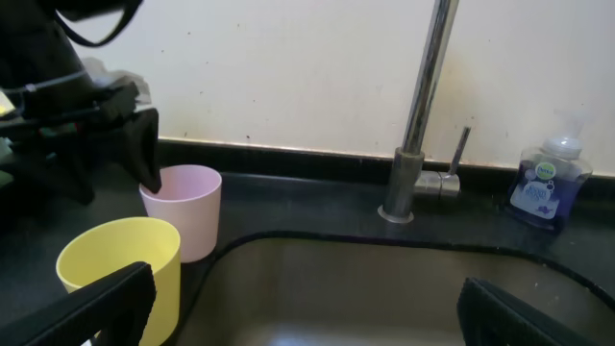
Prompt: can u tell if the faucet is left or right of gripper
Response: Right

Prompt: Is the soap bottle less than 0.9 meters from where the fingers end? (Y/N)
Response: Y

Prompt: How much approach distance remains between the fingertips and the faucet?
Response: 0.267 meters

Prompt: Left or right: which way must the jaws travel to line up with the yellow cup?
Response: Left

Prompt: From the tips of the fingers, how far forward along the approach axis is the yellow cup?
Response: 0.130 meters

